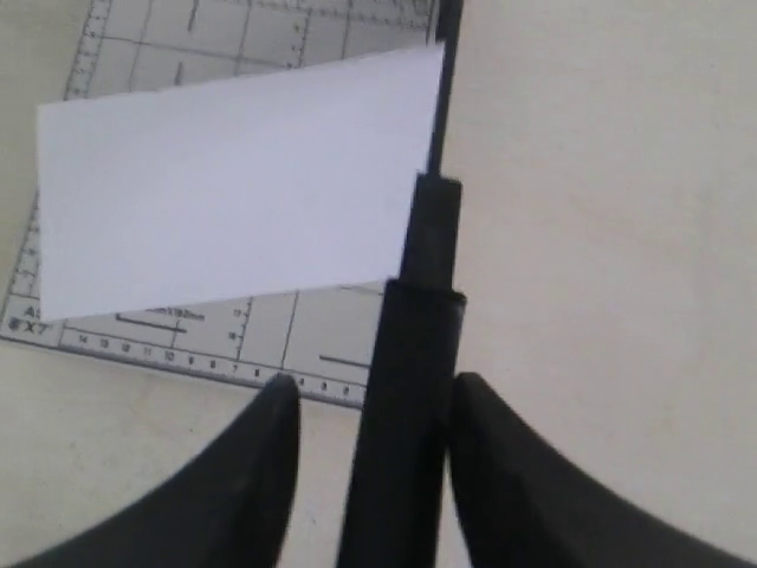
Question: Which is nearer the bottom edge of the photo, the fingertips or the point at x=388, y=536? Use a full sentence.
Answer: The point at x=388, y=536 is closer to the bottom edge than the fingertips.

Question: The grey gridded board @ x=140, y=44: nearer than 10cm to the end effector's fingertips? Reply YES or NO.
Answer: NO

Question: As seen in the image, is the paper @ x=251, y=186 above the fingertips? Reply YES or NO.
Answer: YES.

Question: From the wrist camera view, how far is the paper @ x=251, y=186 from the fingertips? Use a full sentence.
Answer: Measured from the fingertips, the paper is 17cm away.

